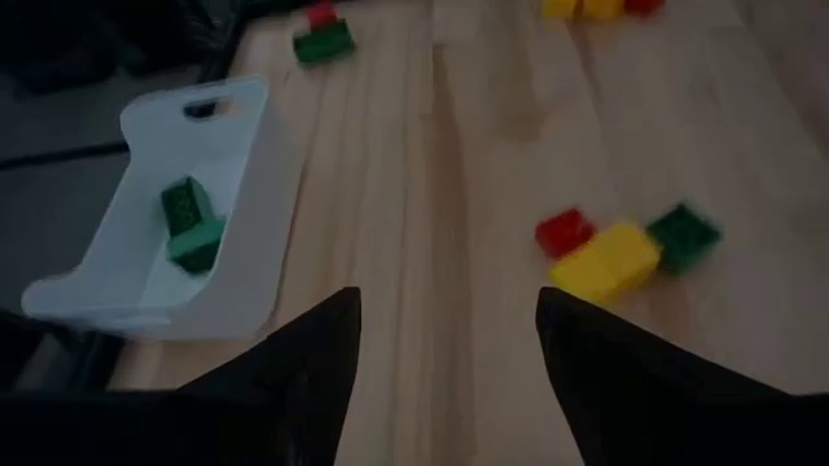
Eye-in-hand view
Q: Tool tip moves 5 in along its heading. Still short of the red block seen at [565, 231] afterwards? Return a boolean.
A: true
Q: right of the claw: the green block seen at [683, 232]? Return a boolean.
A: true
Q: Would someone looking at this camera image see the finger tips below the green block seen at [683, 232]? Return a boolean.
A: true
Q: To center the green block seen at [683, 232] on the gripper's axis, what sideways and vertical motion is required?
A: right 6.1 in, down 1.2 in
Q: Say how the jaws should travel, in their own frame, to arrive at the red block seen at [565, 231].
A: right 3.4 in, down 1.4 in, forward 6.5 in
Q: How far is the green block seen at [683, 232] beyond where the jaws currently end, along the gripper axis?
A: ~5.8 in
